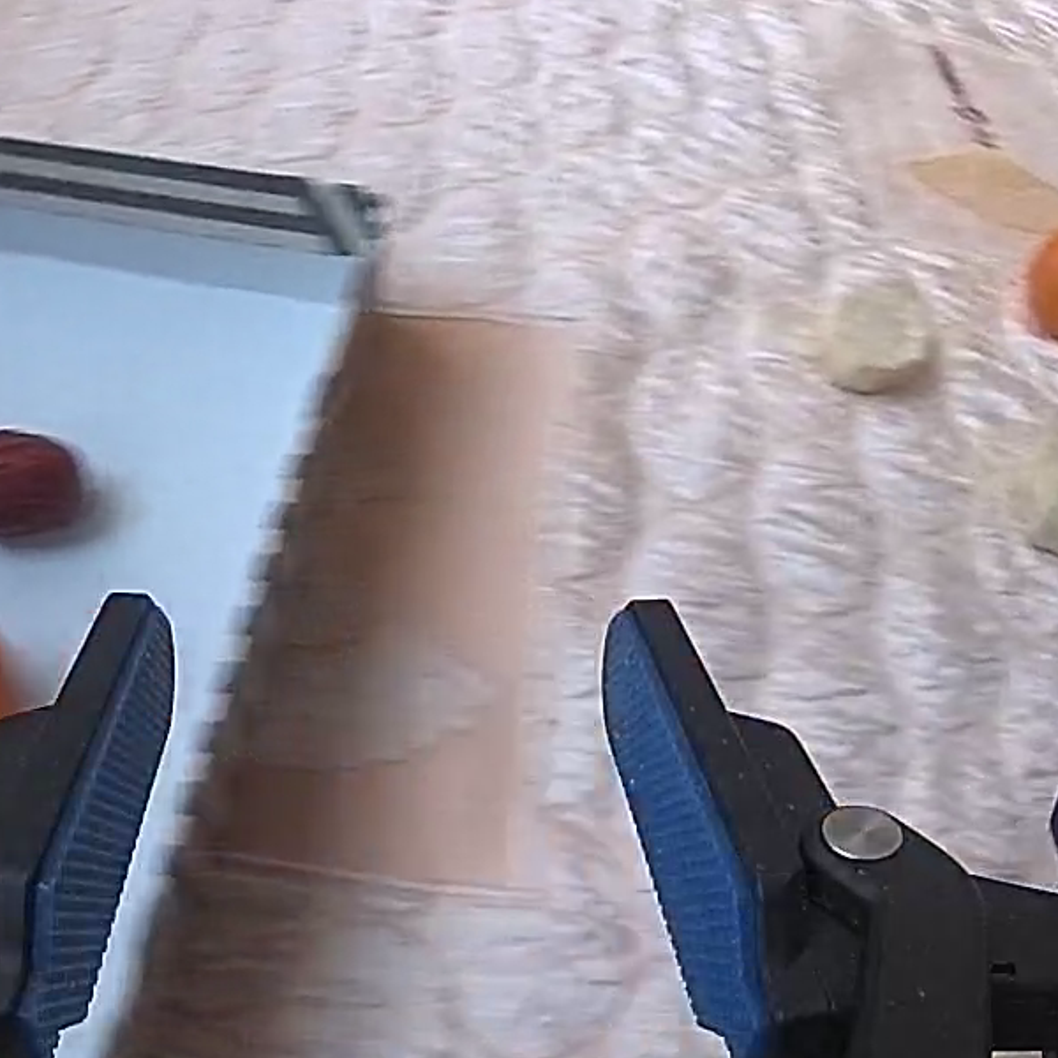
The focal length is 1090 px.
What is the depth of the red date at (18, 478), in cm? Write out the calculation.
True span ~ 2.2 cm
Edge pixels: (18, 431), (18, 538)
Span in the image = 538 - 431 = 107 px
Distance from the camera = focal length * true span / span in the image = 1090 * 2.2 / 107 = 22.4 cm
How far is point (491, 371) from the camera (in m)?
0.25
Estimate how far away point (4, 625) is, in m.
0.20
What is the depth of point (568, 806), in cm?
18.2
